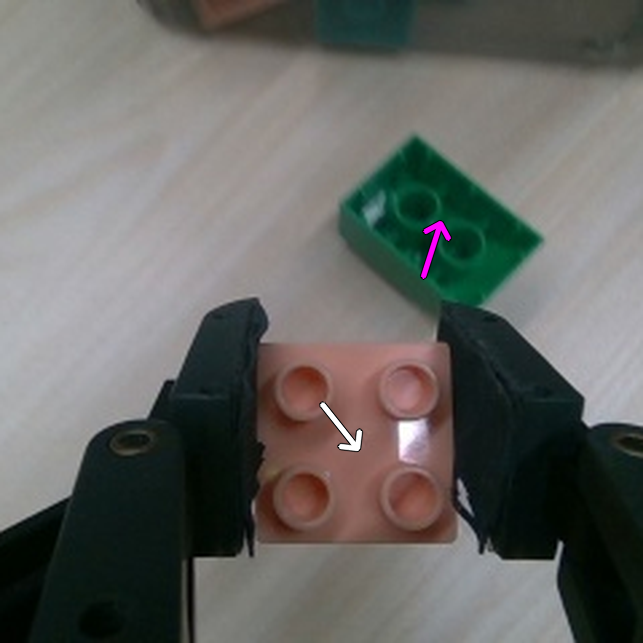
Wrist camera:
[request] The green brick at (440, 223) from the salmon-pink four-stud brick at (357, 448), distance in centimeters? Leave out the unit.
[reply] 9.8
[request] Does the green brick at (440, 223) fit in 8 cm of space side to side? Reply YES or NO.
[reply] YES.
